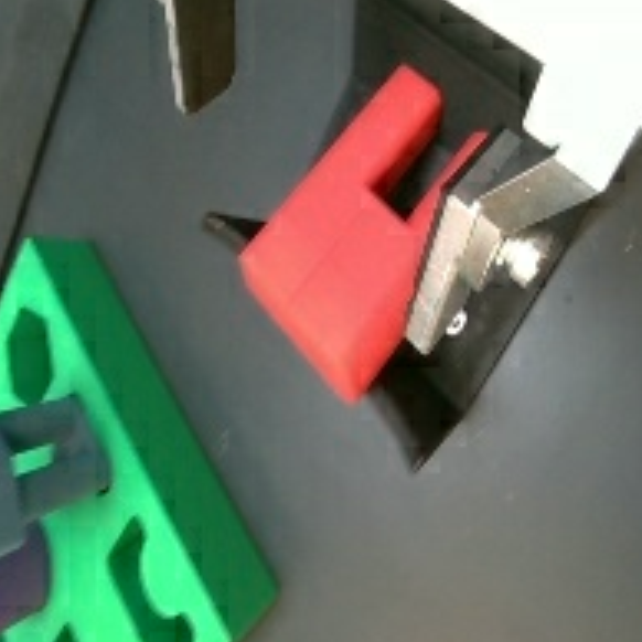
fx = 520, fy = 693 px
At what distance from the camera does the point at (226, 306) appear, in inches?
12.4 in
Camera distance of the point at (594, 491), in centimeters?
23.4 cm
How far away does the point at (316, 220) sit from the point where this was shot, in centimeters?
20.9 cm
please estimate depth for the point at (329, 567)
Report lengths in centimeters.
29.1 cm
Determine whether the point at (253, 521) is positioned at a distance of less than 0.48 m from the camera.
Yes
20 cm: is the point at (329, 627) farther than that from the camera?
Yes
